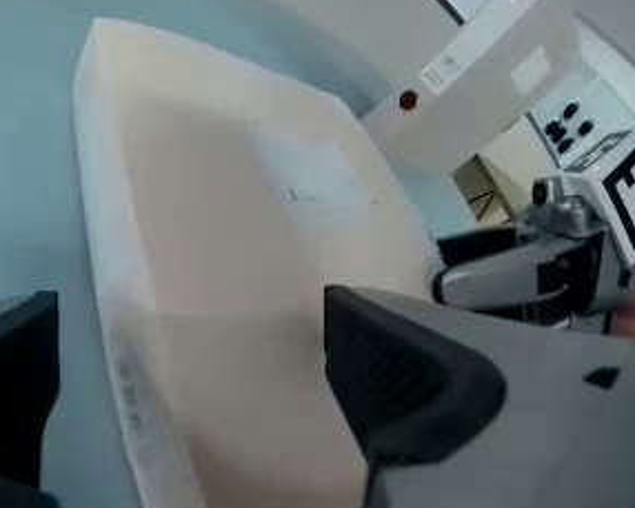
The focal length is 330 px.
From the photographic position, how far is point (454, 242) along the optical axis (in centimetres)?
30.7

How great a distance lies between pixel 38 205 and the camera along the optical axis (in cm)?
12.1

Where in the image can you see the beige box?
(236, 229)

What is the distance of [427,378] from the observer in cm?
7.0

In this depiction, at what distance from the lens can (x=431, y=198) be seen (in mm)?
552

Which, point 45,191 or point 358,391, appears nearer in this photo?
point 358,391

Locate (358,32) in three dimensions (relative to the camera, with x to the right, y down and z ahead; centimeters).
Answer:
(13.8, -52.4, 73.1)

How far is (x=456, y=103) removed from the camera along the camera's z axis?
0.425m

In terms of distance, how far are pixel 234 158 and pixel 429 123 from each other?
0.399 m

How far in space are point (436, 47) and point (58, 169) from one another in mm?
1024

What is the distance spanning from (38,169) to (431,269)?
8.38 inches

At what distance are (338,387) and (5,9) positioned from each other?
0.968 feet

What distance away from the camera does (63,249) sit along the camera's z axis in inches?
4.96

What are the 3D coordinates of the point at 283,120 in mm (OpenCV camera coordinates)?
(-13, -59, 144)

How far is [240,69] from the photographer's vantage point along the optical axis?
5.32 inches

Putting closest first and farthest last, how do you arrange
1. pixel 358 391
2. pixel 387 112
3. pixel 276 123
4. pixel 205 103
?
pixel 358 391 < pixel 205 103 < pixel 276 123 < pixel 387 112

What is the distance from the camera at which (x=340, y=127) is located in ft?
0.604

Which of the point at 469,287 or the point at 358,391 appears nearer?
the point at 358,391
